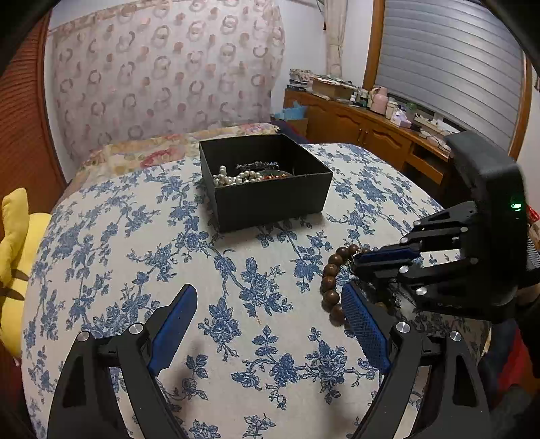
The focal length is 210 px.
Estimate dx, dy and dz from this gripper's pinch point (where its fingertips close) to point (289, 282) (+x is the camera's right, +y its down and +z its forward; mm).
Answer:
(17, 11, 46)

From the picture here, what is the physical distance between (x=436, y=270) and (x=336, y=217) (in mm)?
147

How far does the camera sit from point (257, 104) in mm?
1893

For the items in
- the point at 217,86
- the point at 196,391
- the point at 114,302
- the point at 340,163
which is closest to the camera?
the point at 196,391

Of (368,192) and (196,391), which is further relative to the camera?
(368,192)

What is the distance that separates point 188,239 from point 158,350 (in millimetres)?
149

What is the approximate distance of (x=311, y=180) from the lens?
207 mm

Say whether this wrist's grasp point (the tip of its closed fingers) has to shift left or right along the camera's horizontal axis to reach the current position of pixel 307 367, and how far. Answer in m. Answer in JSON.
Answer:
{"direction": "right", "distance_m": 0.028}

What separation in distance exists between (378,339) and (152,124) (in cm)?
214.8

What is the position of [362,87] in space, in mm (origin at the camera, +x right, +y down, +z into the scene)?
(896, -1370, 1503)

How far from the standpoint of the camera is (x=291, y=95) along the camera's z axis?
1881 mm

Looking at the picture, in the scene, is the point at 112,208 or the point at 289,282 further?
the point at 112,208

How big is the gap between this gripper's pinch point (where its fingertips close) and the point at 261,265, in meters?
0.058

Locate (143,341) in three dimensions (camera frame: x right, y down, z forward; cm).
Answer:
(-5.0, 4.4, 6.2)

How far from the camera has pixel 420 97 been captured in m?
1.112

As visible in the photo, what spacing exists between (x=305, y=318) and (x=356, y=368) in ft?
0.197

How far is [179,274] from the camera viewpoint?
171 millimetres

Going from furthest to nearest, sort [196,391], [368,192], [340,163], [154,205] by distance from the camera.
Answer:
[340,163] → [368,192] → [154,205] → [196,391]

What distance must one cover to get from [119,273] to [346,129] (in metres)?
1.710

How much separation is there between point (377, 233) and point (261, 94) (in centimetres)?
213.7

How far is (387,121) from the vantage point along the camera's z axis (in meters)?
1.186

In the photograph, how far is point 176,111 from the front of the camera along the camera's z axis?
5.234ft

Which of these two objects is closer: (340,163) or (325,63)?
(340,163)

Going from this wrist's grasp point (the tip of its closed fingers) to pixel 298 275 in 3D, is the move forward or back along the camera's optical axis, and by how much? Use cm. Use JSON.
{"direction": "forward", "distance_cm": 5.2}

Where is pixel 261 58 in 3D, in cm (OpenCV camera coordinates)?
(-8.4, -169.4, 154.4)

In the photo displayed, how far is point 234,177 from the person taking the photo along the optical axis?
27.5 cm

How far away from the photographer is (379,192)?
309 millimetres
